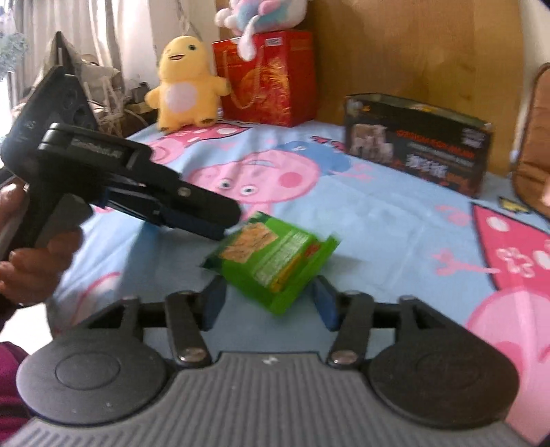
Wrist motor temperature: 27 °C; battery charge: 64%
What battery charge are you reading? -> 64%
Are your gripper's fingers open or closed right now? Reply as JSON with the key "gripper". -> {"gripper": "open"}
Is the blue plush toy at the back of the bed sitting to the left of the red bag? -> The plush toy to the left of the red bag is yellow, not blue.
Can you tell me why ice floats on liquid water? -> Ice floats because it is less dense than liquid water.
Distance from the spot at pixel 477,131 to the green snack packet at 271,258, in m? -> About 0.250 meters.
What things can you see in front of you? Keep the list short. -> Camera, green packet, plush toys, red bag, dark box
